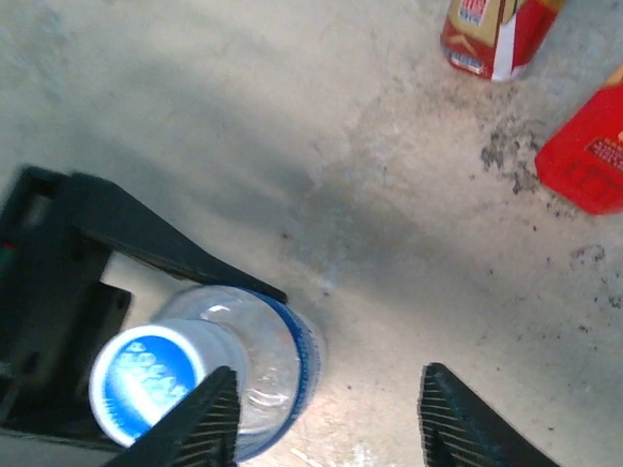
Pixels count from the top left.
Based on this photo, does the end effector appear left of the white cap at x=150, y=364?
no
quick one: in the image, would the white cap at x=150, y=364 go down or up to get to the red bottle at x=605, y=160?
up
Compared with the red bottle, is the white cap at x=150, y=364 on the right or the left in the picture?
left
Moving the red bottle so it sits at the white cap at x=150, y=364: farther from the camera, or closer to the camera?
closer
